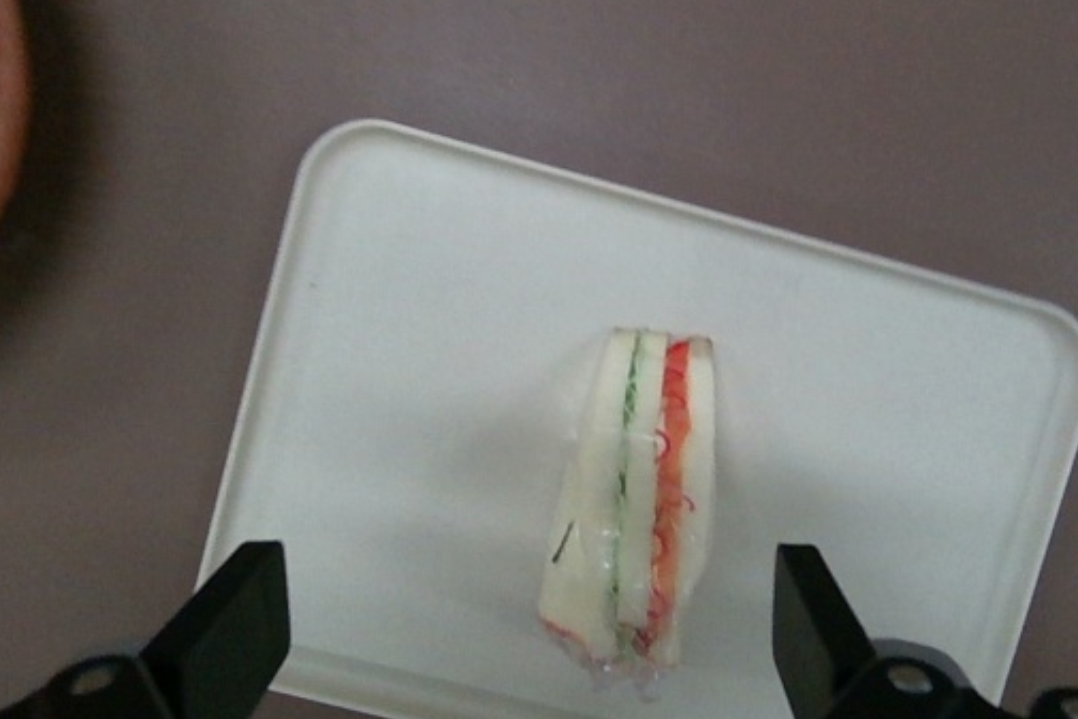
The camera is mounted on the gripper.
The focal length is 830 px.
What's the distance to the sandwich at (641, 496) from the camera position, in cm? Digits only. 34.7
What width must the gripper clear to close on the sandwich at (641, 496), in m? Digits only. 0.067
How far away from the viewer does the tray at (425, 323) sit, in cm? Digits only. 38.3
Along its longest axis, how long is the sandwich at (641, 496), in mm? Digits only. 146
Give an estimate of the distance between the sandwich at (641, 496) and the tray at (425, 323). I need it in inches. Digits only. 5.0
